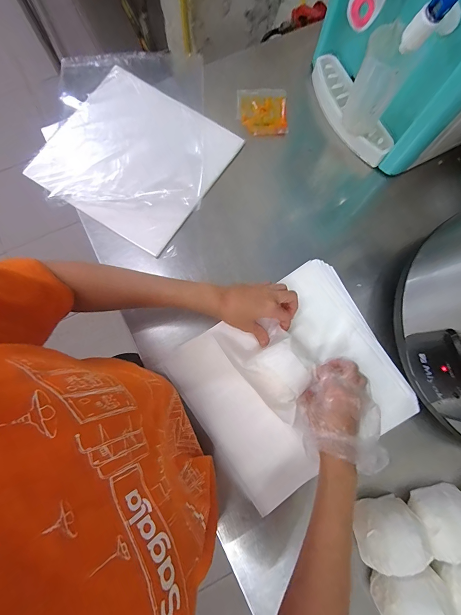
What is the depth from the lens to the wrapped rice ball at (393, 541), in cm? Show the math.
Edge pixels: (393, 494), (393, 576)
Real size parallel to the image plane: about 10.5 cm
Apparent size = 576 - 494 = 82 px
Focal length: about 300 px
Distance = focal length * real size / apparent size = 300 * 10.5 / 82 = 38.4 cm
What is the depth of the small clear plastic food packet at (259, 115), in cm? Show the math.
Edge pixels: (237, 112), (286, 112)
Real size parallel to the image plane: about 8.7 cm
Apparent size = 286 - 237 = 49 px
Distance = focal length * real size / apparent size = 300 * 8.7 / 49 = 53.3 cm
